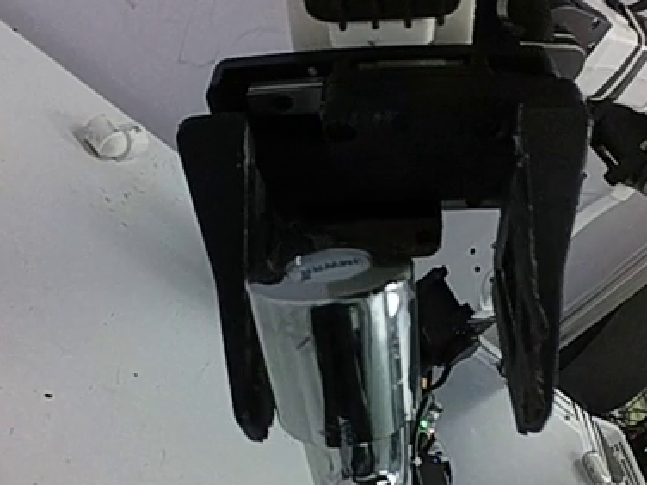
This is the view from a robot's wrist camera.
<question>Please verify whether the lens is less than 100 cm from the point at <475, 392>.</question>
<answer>Yes.</answer>
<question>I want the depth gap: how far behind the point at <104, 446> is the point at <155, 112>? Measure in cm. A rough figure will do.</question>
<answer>32 cm.</answer>
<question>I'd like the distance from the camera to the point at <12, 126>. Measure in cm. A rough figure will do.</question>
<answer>53 cm.</answer>
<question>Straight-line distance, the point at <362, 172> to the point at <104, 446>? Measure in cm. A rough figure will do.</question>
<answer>31 cm.</answer>
